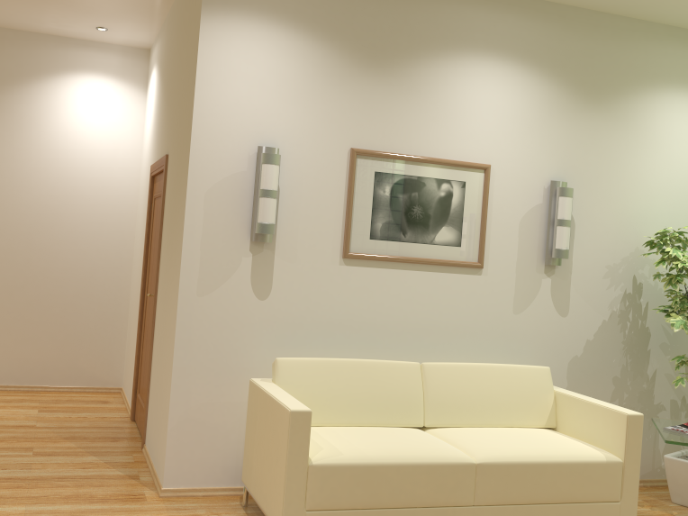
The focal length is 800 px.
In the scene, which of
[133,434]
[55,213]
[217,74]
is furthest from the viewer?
[55,213]

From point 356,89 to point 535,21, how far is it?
4.64ft

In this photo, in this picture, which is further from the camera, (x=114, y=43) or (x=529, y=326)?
(x=114, y=43)

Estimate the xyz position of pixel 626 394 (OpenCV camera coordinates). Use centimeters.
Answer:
(202, 98, 580)

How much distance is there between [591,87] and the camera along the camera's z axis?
18.5 ft

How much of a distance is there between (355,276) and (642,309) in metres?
2.23

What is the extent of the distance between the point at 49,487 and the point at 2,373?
3.02 meters

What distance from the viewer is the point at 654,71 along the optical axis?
19.0ft

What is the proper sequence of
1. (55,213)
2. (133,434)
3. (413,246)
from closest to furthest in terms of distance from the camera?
(413,246)
(133,434)
(55,213)

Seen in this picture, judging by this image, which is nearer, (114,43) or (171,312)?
(171,312)

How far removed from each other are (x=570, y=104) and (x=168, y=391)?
10.9 ft

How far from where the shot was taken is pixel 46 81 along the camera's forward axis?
24.2ft

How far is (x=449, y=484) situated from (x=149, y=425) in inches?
91.2

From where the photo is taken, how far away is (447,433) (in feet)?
15.4

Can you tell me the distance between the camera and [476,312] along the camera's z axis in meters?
5.38

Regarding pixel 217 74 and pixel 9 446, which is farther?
pixel 9 446

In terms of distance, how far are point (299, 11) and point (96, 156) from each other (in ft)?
11.3

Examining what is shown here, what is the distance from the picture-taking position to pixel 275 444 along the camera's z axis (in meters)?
4.06

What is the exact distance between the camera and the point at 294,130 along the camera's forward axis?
4.91 m

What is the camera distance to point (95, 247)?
759 cm

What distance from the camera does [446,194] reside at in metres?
5.27

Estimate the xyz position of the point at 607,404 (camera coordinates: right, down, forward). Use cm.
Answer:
(155, 86, 477)

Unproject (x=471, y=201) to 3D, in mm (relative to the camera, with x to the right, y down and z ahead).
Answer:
(848, -378, 5334)
